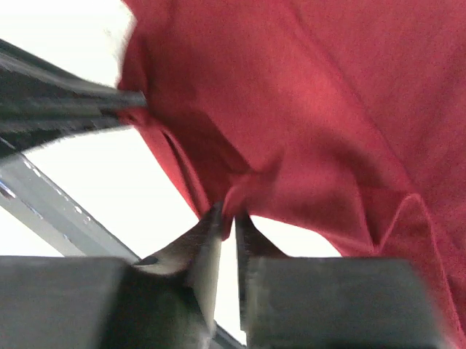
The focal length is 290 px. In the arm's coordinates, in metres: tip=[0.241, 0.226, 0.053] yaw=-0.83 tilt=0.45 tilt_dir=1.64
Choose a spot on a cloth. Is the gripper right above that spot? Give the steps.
Cloth: at (313, 114)
Where the gripper would land: (241, 187)
Error right in the picture: about 0.032 m
Error up in the picture: about 0.045 m
Picture right, in the arm's axes = (cos(yaw), sin(yaw)) = (cos(-0.83), sin(-0.83)) = (0.675, -0.738)
Picture up, in the arm's axes = (-sin(yaw), cos(yaw)) = (0.738, 0.675)
Move = error right * picture right + error up * picture up = 0.032 * (0.675, -0.738) + 0.045 * (0.738, 0.675) = (0.055, 0.007) m
Target = tip + move = (0.241, 0.226) + (0.055, 0.007) = (0.296, 0.233) m
Length of the move = sqrt(0.055^2 + 0.007^2) = 0.055 m
Lined up (within 0.02 m)? 0.055 >= 0.02, so no
